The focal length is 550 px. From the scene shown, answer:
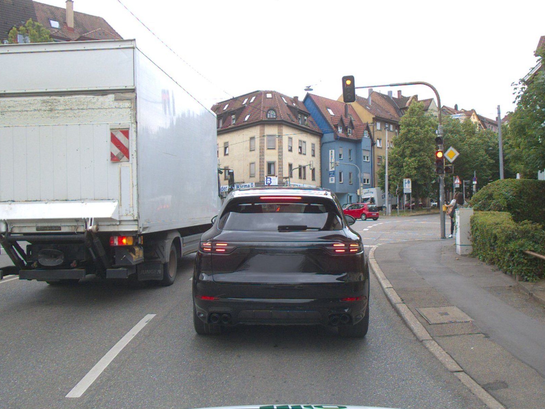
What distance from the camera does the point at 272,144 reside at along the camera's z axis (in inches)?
2724

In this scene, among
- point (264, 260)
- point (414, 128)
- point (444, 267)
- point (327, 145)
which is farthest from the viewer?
point (327, 145)

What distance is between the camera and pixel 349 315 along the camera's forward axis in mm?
5695

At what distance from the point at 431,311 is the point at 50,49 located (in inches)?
237

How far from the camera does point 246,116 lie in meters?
72.4

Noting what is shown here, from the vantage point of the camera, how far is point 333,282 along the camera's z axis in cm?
559

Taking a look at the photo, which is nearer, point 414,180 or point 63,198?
point 63,198

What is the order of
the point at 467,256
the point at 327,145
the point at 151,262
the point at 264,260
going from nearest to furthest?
the point at 264,260 → the point at 151,262 → the point at 467,256 → the point at 327,145

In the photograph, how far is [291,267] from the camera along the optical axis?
18.1 feet

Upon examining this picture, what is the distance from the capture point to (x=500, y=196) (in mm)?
15587

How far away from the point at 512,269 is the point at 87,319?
270 inches

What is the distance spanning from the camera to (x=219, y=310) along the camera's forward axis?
18.5 ft

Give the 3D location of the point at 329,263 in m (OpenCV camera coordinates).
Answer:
(0.57, 0.57, 5.54)

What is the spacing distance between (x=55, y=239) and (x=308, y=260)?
3.63 m

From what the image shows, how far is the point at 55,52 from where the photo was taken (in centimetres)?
734

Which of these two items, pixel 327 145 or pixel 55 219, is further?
pixel 327 145

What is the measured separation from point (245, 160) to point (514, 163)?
184ft

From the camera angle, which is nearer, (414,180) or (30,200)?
(30,200)

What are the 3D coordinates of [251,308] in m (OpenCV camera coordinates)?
(-0.21, 0.99, 5.52)

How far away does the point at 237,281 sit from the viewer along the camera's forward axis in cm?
556

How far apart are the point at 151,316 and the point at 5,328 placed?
5.58 ft

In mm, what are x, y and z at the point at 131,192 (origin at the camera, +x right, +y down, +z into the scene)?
(-1843, -146, 7194)

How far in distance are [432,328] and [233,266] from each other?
251cm
